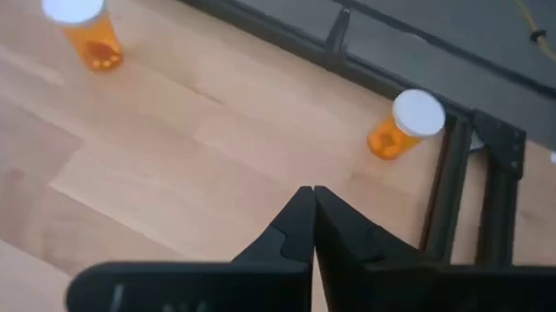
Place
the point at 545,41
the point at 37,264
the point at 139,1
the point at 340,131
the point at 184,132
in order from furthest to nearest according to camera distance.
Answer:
1. the point at 545,41
2. the point at 139,1
3. the point at 340,131
4. the point at 184,132
5. the point at 37,264

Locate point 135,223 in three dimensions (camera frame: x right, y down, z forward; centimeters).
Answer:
(-11.8, 5.6, 25.4)

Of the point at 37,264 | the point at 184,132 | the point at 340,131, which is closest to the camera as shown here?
the point at 37,264

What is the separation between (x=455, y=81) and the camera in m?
1.586

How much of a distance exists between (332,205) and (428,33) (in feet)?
6.437

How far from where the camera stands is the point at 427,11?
179.4 centimetres

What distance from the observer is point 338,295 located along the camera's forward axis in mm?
69

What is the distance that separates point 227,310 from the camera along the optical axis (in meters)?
0.035

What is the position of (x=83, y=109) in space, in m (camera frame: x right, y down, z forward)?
(-0.182, -0.043, 0.286)

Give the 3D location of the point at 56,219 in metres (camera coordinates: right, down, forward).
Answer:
(-0.179, 0.051, 0.246)

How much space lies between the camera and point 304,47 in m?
0.337

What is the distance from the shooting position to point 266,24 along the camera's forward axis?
340mm

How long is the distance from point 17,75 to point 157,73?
126mm

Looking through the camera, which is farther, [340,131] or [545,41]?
[545,41]

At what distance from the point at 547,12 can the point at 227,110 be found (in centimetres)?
267.5

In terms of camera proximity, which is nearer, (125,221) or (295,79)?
(125,221)

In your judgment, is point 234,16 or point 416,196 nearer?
point 416,196

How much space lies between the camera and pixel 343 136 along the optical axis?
0.320 m

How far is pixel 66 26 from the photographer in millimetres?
251

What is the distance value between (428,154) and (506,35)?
2.084 m

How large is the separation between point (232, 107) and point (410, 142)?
174 mm

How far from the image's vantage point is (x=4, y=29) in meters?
0.306

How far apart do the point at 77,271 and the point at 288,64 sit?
0.911 ft
